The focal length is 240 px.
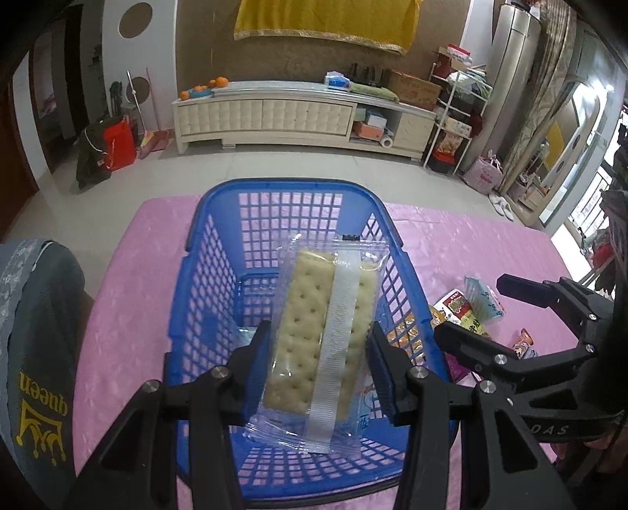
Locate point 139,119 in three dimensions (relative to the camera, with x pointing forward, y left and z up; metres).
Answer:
(1.173, 1.330, 1.067)

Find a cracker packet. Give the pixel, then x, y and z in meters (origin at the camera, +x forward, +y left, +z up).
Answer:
[322,326], at (0.104, -0.002, -0.028)

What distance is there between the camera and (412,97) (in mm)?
1222

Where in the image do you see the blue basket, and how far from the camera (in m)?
(212,251), 0.206 m

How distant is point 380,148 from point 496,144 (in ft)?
3.30

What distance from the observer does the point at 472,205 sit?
1.39 metres

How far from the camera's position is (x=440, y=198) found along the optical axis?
1345 millimetres

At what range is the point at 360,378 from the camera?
0.337 ft

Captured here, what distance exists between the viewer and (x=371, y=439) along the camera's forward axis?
0.17 metres

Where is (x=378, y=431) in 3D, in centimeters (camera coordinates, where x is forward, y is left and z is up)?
(17.3, -5.4, -15.2)

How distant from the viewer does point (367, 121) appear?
4.384ft

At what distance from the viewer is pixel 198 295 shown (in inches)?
6.45

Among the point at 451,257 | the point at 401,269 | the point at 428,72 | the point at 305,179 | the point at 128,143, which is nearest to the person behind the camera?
the point at 401,269

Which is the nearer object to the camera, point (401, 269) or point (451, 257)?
point (401, 269)

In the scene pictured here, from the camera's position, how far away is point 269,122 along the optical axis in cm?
126.0

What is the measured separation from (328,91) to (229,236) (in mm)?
1336

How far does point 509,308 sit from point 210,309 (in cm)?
46.0

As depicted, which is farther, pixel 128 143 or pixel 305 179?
pixel 128 143

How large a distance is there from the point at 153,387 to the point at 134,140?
1.93m
